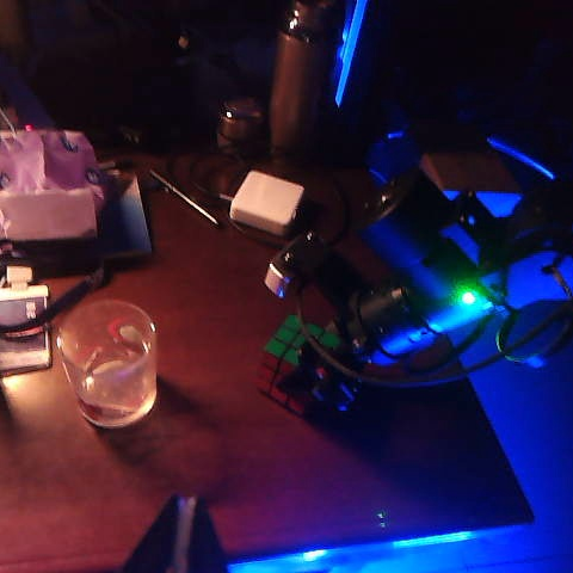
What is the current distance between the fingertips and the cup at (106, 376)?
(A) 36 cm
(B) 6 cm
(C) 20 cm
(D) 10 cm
A
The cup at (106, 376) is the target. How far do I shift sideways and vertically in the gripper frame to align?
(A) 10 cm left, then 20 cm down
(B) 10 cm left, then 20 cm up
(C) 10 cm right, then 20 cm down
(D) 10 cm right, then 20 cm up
A
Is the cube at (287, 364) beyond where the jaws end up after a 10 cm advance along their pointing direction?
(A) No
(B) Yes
B
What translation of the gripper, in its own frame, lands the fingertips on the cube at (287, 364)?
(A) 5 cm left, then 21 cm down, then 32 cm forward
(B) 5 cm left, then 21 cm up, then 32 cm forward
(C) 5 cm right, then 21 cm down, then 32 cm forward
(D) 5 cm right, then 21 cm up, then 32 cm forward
C
